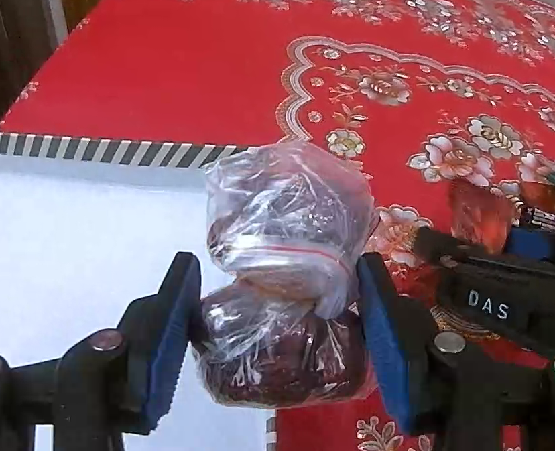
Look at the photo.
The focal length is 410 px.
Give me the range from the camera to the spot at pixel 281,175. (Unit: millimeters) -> 112
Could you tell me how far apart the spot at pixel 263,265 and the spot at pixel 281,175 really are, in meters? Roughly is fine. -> 0.03
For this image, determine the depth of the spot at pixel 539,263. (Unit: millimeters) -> 154
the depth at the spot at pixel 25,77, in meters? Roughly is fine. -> 0.55
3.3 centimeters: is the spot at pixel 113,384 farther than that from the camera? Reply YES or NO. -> YES
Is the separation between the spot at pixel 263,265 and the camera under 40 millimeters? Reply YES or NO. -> NO
